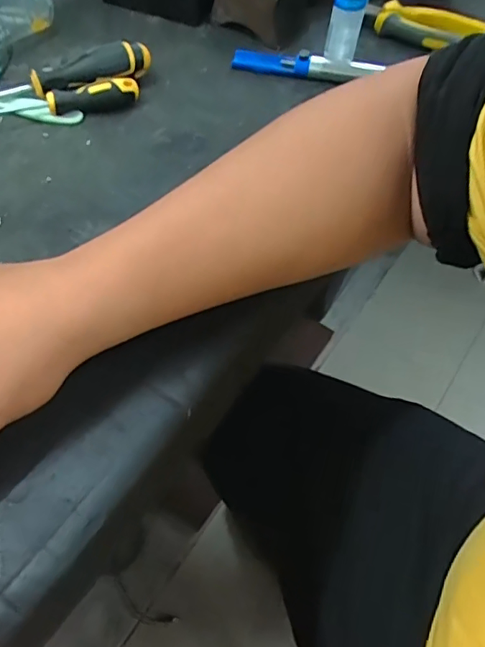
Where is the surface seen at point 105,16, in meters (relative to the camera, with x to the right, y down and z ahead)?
(-0.148, -0.333, 0.531)

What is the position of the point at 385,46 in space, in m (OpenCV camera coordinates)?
(0.146, -0.286, 0.531)

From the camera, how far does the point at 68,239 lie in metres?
0.354

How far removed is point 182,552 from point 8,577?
29.57 inches

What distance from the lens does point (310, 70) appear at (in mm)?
477

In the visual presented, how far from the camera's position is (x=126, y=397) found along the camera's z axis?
0.959 ft

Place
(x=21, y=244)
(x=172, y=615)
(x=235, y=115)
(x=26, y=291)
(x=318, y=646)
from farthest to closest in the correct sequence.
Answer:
(x=172, y=615) > (x=318, y=646) > (x=235, y=115) > (x=21, y=244) > (x=26, y=291)

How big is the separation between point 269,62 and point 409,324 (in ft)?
2.622

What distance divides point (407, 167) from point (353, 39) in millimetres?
244

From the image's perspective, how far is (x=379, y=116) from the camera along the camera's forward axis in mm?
308

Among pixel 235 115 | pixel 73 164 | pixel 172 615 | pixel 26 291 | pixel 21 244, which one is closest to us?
pixel 26 291

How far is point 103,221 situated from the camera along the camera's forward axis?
0.365 metres

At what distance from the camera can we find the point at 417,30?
513mm

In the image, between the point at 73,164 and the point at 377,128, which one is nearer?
the point at 377,128

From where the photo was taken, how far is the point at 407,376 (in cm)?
118.7

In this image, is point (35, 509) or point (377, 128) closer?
point (35, 509)

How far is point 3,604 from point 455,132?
12.84 inches

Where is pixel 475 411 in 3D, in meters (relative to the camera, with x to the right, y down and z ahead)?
(0.484, 0.182, 1.143)

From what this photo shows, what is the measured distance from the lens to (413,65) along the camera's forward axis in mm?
321

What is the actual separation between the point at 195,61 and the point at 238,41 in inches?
2.06

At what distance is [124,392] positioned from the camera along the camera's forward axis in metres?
0.293

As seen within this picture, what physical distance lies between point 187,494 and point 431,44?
0.794 meters

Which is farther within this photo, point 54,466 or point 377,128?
point 377,128
